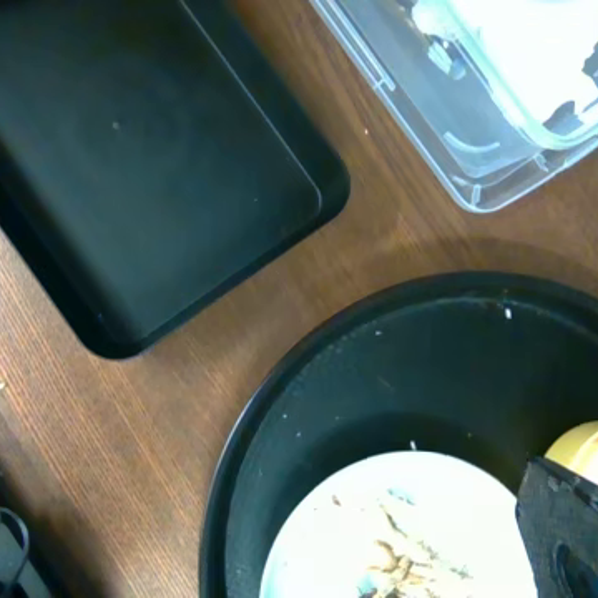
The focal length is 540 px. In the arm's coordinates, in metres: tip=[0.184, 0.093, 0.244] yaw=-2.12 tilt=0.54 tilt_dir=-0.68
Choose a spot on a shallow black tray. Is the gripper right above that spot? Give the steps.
Shallow black tray: pixel (128, 166)
Going straight down, the gripper lands at: (227, 383)
Error right in the image ~ -0.068 m
Error up in the image ~ 0.141 m
Image right, in the arm's axes = (cos(yaw), sin(yaw)) = (cos(-2.12), sin(-2.12)) = (-0.522, -0.853)
Image up, in the arm's axes = (-sin(yaw), cos(yaw)) = (0.853, -0.522)
Move = error right * image right + error up * image up = -0.068 * (-0.522, -0.853) + 0.141 * (0.853, -0.522) = (0.156, -0.016) m
Goal = tip + move = (0.184, 0.093) + (0.156, -0.016) = (0.340, 0.077) m
Length of the move = sqrt(0.156**2 + (-0.016)**2) = 0.157 m
Lined up (within 0.02 m)? 0.157 >= 0.02, so no
